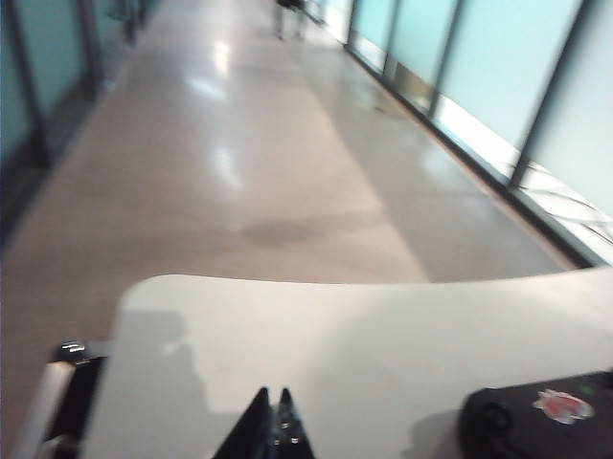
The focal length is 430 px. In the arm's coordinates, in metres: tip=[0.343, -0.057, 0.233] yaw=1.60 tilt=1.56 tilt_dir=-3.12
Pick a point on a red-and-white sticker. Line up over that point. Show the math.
Red-and-white sticker: at (565, 408)
Spot straight below the gripper: below the image
Error right in the image: about 0.259 m
Error up in the image: about 0.210 m
Image right, in the arm's axes = (cos(yaw), sin(yaw)) = (cos(1.60), sin(1.60)) = (-0.029, 1.000)
Image up, in the arm's axes = (-sin(yaw), cos(yaw)) = (-1.000, -0.029)
Move = error right * image right + error up * image up = 0.259 * (-0.029, 1.000) + 0.210 * (-1.000, -0.029) = (-0.218, 0.253) m
Goal = tip + move = (0.343, -0.057) + (-0.218, 0.253) = (0.125, 0.196) m
Distance to move = sqrt((-0.218)^2 + 0.253^2) = 0.334 m
Already lined up (within 0.02 m)? 0.334 >= 0.02, so no
